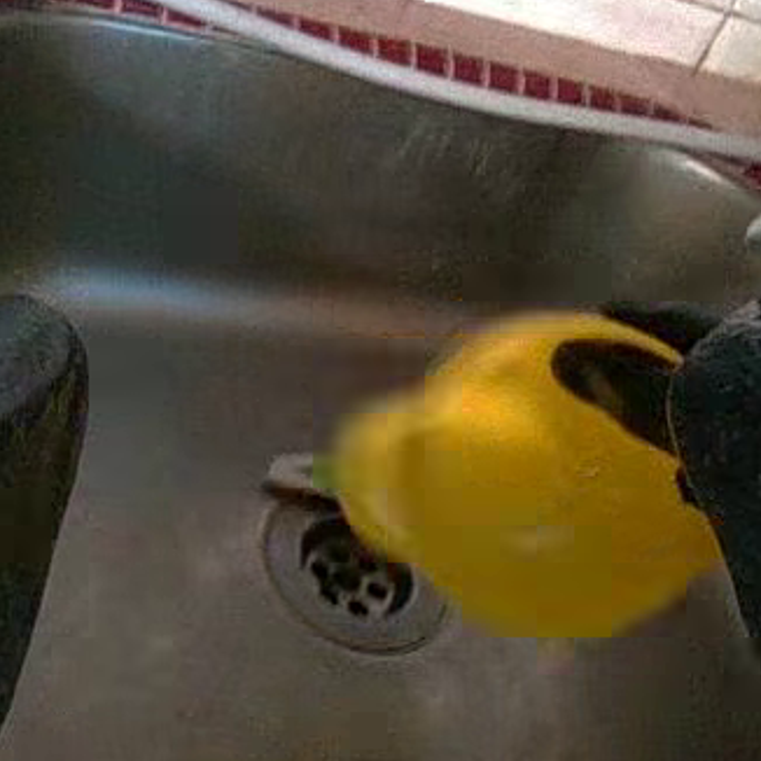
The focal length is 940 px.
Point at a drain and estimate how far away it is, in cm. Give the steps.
Pixel: (355, 598)
Opposite edges: (268, 522), (418, 645)
Size in the image = √((418 − 268)² + (645 − 522)²) = 194 px
Physical size ≈ 7.9 cm
Depth = focal length × physical size ÷ size in the image = 940 × 7.9 ÷ 194 = 38.3 cm
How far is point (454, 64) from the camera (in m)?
0.436
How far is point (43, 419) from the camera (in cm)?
8.6
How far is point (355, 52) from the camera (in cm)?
41.0
